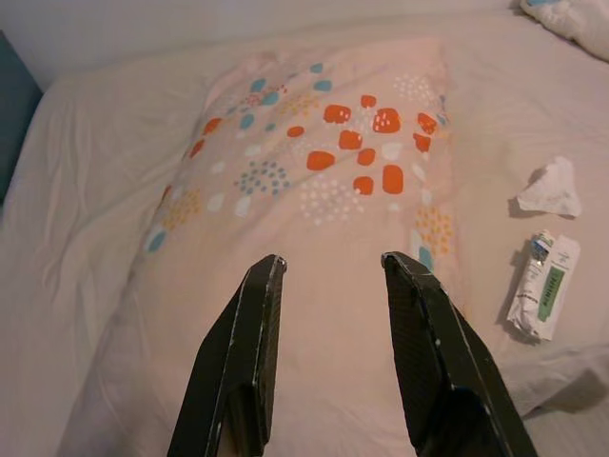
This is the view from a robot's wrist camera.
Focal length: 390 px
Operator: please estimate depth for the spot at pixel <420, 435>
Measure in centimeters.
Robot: 7.6 cm
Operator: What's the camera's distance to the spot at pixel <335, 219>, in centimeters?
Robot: 35.9 cm
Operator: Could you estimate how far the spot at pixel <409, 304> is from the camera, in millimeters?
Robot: 88 mm
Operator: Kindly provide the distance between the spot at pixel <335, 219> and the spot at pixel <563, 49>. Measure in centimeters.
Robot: 77.6 cm
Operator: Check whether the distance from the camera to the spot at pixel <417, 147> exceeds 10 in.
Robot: yes
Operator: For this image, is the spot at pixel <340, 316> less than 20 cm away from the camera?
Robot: no
